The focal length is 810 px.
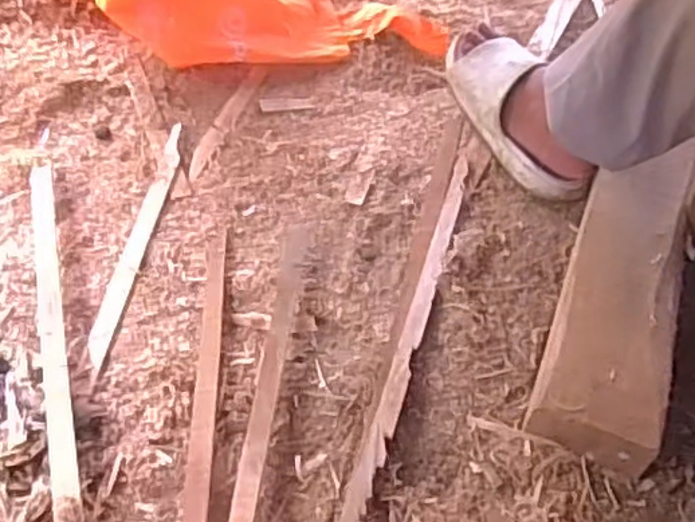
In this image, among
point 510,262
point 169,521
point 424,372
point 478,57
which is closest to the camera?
point 169,521

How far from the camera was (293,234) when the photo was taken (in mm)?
983

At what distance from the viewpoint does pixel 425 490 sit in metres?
0.78

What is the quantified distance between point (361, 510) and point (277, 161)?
19.39 inches

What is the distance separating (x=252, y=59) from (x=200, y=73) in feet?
0.26

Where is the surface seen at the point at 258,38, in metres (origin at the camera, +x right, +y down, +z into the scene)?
(-0.130, -0.326, 1.187)

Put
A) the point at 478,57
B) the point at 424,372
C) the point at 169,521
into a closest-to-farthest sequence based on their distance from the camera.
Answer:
the point at 169,521, the point at 424,372, the point at 478,57

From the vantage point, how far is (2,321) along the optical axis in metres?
0.89

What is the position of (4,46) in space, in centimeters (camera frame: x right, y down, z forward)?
(-46.5, -29.1, 110.9)

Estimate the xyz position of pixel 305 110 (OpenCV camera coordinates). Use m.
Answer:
(-0.059, -0.212, 1.148)

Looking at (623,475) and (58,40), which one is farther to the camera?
(58,40)

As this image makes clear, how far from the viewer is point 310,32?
121.8 centimetres

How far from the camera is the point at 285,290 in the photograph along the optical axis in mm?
901

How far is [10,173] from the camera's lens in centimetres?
101.8

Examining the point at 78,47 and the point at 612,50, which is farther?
the point at 78,47

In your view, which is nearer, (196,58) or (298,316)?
(298,316)

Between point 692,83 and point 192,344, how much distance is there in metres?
0.57

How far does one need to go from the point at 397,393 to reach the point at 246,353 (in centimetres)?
17.4

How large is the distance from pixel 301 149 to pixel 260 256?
195 mm

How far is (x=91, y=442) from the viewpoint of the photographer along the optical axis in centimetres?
79.6

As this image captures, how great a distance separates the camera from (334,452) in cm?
79.9

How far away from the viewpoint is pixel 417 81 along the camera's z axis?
121.6cm

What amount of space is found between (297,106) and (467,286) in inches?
15.38
